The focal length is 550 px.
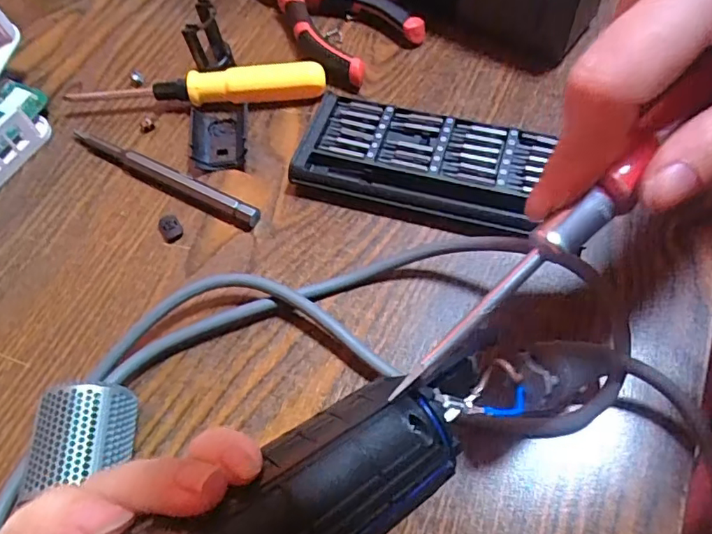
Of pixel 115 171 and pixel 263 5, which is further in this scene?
pixel 263 5

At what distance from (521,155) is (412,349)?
122 mm

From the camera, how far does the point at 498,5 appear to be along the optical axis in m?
0.34

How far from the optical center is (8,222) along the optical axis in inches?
12.15

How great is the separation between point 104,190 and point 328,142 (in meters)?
0.13

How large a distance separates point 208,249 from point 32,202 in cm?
11.3

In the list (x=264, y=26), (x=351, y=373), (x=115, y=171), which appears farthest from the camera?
(x=264, y=26)

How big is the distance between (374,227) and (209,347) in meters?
0.10

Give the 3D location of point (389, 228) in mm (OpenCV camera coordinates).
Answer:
(18, -20, 291)

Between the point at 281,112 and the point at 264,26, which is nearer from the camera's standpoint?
the point at 281,112

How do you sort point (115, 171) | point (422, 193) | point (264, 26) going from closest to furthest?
point (422, 193)
point (115, 171)
point (264, 26)

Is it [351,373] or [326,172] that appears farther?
[326,172]

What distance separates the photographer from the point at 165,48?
36.8 cm

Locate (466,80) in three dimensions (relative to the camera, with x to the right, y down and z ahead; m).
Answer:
(0.069, -0.117, 0.344)

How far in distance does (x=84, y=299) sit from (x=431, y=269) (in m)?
0.18

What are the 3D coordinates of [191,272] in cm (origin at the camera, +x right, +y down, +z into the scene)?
(-8.5, 0.3, 28.5)

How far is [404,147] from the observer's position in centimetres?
30.2

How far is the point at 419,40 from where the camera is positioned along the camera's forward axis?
355mm

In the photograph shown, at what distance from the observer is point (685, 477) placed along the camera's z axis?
0.22m

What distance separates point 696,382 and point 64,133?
1.206ft

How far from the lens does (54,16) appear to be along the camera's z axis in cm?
39.0

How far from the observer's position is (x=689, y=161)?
0.13 metres

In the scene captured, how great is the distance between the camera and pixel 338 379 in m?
0.25
